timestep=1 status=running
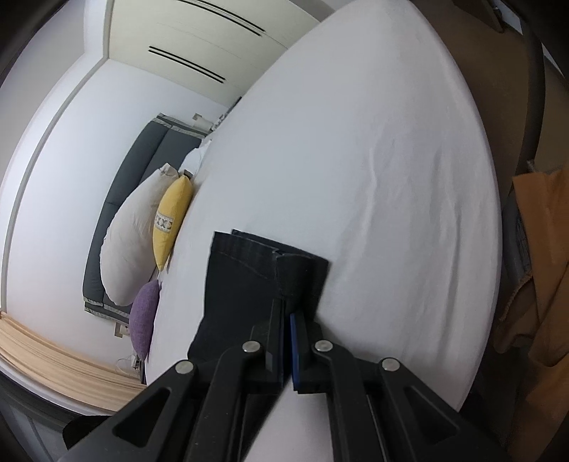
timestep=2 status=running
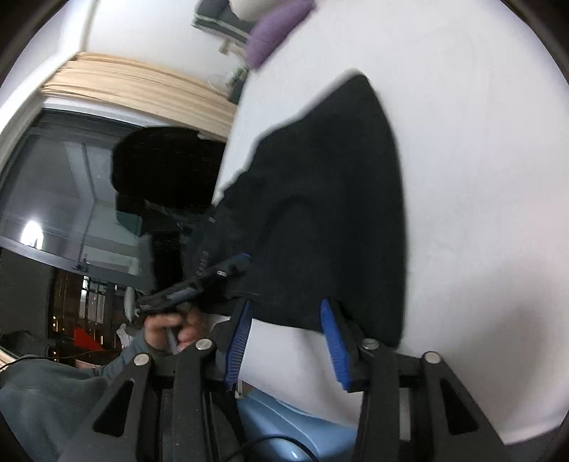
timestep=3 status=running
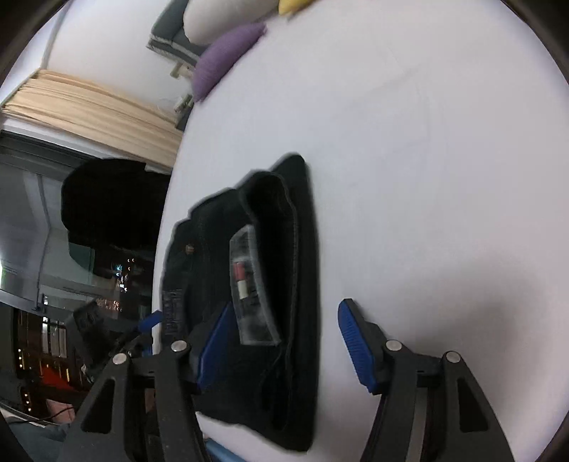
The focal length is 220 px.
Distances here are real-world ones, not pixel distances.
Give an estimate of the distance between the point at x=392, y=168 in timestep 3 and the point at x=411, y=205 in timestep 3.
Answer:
Measured point to point, the point at x=392, y=168 in timestep 3 and the point at x=411, y=205 in timestep 3 are 37 millimetres apart.
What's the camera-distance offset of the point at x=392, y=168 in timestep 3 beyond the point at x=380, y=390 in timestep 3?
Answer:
Relative to the camera, the point at x=392, y=168 in timestep 3 is deeper than the point at x=380, y=390 in timestep 3 by 77 millimetres.
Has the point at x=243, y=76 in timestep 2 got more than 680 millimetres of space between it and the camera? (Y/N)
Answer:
Y
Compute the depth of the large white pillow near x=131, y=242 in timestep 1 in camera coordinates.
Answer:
As far as I can tell, the large white pillow near x=131, y=242 in timestep 1 is 1196 millimetres from the camera.
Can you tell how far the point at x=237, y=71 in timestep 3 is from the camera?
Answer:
The point at x=237, y=71 in timestep 3 sits 563 millimetres from the camera.
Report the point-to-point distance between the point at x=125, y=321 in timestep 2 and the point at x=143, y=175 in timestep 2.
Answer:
The straight-line distance between the point at x=125, y=321 in timestep 2 and the point at x=143, y=175 in timestep 2 is 2148 millimetres.
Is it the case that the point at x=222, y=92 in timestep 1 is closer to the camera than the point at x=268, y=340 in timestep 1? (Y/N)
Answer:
N
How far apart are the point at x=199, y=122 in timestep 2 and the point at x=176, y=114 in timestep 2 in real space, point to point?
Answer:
The point at x=199, y=122 in timestep 2 and the point at x=176, y=114 in timestep 2 sit about 229 millimetres from each other.
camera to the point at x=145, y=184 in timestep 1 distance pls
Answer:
The distance between the camera and the point at x=145, y=184 in timestep 1 comes out to 1224 millimetres.
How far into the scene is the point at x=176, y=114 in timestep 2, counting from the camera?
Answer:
The camera depth at the point at x=176, y=114 in timestep 2 is 1455 millimetres.
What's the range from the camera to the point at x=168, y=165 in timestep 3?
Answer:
The z-distance from the camera to the point at x=168, y=165 in timestep 3 is 1545 millimetres.
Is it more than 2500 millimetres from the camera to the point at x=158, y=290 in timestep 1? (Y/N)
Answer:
N
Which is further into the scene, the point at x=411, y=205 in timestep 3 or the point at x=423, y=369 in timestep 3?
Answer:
Between the point at x=411, y=205 in timestep 3 and the point at x=423, y=369 in timestep 3, the one lying at greater depth is the point at x=411, y=205 in timestep 3.
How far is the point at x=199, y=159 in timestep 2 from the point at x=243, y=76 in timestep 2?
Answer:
The real-world distance between the point at x=199, y=159 in timestep 2 and the point at x=243, y=76 in timestep 2 is approximately 1042 millimetres.
